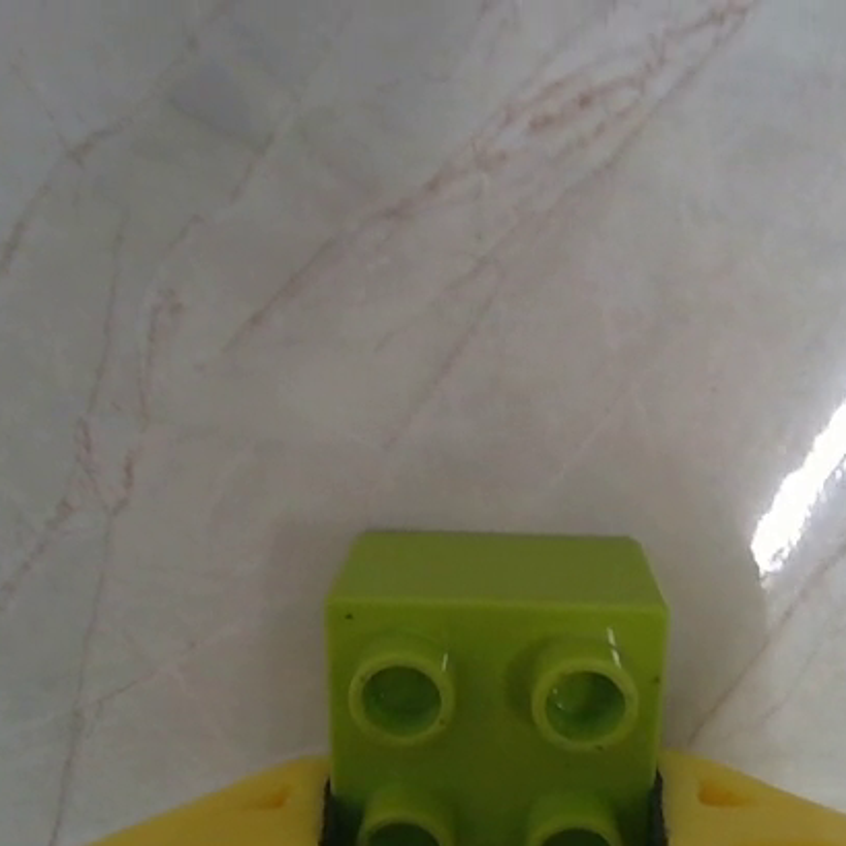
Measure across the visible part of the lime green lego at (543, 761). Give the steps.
Real span ≈ 3.1 cm
Endpoints: (333, 761), (657, 761)
Apparent span = 657 - 333 = 324 px
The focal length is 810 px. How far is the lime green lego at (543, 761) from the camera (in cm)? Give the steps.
Distance = focal length · real span / apparent span = 810 · 3.1 / 324 = 7.8 cm
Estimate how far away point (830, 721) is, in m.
0.10
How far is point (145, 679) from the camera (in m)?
0.10
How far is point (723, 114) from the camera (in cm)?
7.8
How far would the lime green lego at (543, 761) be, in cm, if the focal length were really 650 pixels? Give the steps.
Distance = focal length · real span / apparent span = 650 · 3.1 / 324 = 6.2 cm
